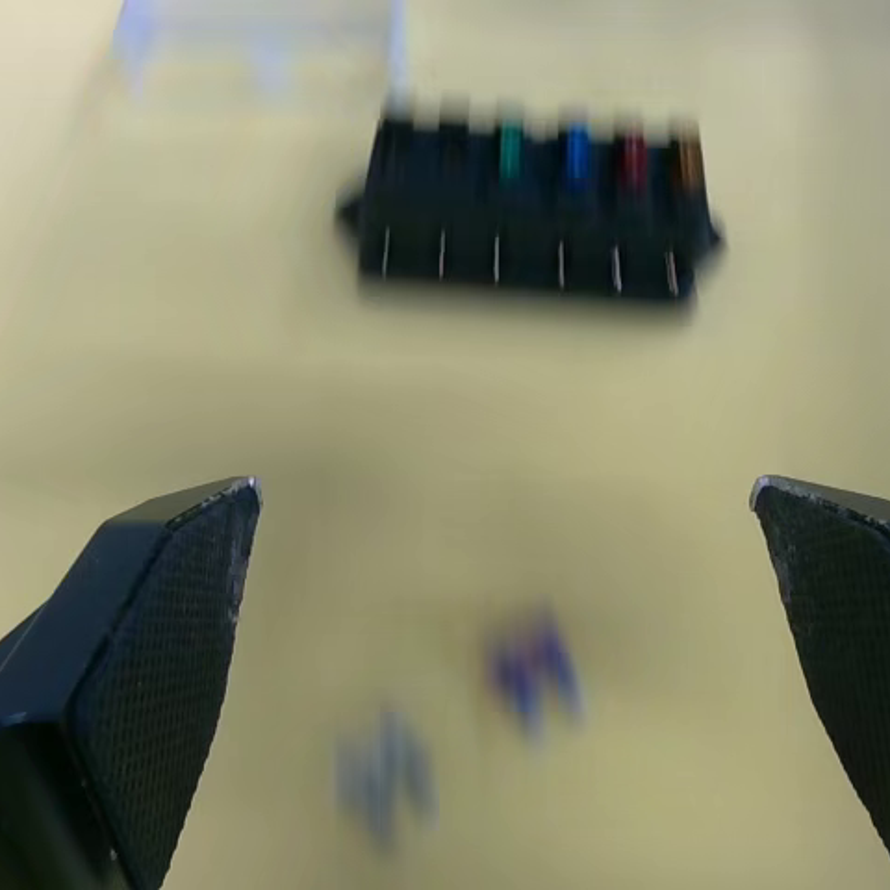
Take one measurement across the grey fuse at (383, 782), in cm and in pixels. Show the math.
Real size ≈ 1.8 cm
Edge pixels: (348, 811), (425, 749)
Apparent size = √((425 - 348)² + (811 - 749)²) = 99 px
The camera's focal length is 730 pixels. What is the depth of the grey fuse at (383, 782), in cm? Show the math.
Distance = focal length × real size / apparent size = 730 × 1.8 / 99 = 13.3 cm
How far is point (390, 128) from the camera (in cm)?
19.8
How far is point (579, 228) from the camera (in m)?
0.19
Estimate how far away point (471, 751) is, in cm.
13.9
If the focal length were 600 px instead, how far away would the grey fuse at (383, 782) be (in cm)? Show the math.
Distance = focal length × real size / apparent size = 600 × 1.8 / 99 = 10.9 cm
